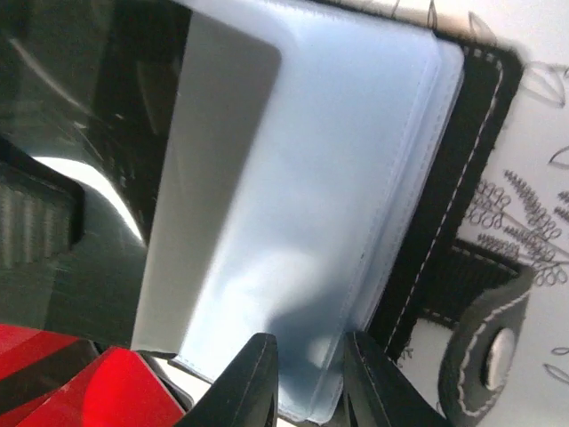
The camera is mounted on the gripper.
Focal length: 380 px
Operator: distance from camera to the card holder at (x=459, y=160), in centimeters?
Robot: approx. 8.3 cm
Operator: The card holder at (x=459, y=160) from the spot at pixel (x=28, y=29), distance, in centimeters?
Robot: approx. 9.9 cm
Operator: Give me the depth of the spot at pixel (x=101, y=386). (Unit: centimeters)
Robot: approx. 12.0 cm
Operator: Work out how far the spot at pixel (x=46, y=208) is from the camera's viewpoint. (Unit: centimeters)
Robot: approx. 8.3 cm
